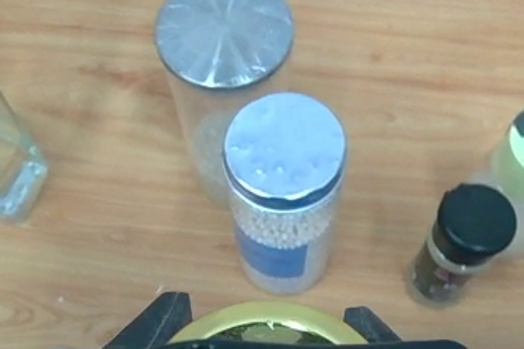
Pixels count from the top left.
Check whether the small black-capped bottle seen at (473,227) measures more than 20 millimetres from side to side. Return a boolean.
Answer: true
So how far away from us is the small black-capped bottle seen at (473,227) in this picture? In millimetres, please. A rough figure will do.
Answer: 350 millimetres
